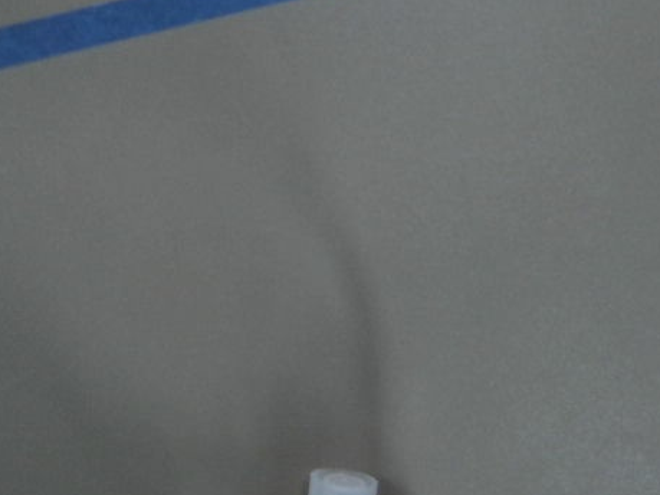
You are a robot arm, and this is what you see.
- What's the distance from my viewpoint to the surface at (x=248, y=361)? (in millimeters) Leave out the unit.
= 164
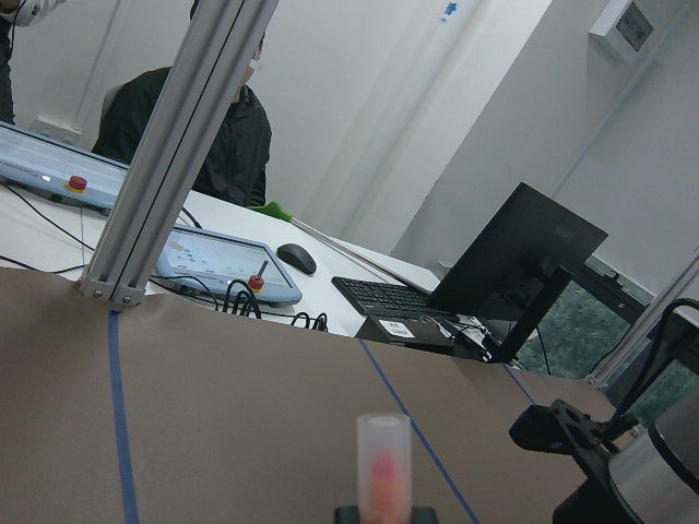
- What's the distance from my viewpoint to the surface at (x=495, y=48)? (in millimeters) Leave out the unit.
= 2290
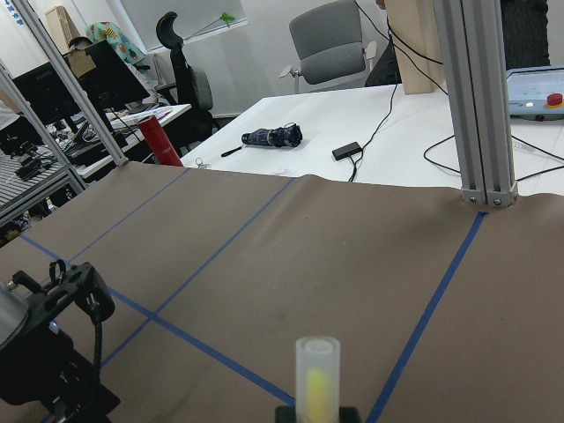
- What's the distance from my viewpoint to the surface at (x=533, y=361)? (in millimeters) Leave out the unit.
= 389
